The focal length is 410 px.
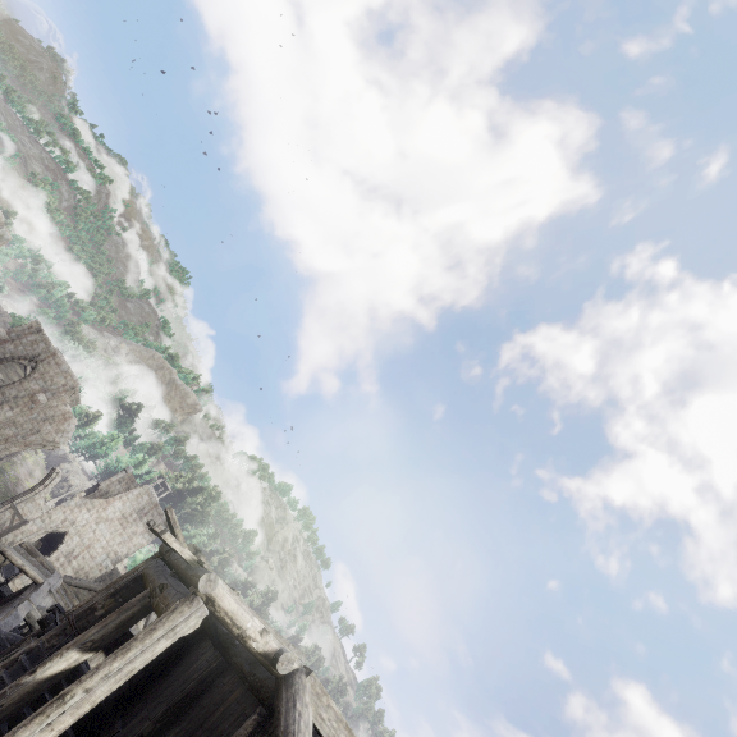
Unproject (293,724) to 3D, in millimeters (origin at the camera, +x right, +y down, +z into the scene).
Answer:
(-1076, 5068, 5716)

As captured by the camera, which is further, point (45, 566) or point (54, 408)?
point (54, 408)

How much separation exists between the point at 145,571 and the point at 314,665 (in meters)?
81.0

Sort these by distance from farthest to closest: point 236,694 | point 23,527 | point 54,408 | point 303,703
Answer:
1. point 54,408
2. point 23,527
3. point 236,694
4. point 303,703

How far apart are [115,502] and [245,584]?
41.0 m

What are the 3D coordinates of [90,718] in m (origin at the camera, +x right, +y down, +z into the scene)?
(-5.89, 7.40, 8.49)

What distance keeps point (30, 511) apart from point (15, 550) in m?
9.69

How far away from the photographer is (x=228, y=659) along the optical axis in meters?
8.29

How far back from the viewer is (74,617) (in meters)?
8.88

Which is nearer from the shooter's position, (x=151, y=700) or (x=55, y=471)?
(x=151, y=700)

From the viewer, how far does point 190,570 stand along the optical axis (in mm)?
6993

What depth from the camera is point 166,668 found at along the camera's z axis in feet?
31.1

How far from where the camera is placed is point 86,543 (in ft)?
97.4

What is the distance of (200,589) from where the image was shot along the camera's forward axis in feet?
20.7

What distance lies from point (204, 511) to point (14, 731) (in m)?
77.1

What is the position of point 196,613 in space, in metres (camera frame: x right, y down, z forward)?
(-2.69, 3.82, 6.28)

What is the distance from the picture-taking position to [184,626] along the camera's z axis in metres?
6.15

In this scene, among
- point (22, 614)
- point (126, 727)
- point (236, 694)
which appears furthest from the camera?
point (22, 614)

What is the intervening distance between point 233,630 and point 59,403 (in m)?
32.5

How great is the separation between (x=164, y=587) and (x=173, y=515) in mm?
2197

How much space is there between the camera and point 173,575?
8.19 metres

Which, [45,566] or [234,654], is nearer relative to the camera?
[234,654]

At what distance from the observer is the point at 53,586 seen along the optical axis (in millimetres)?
19665
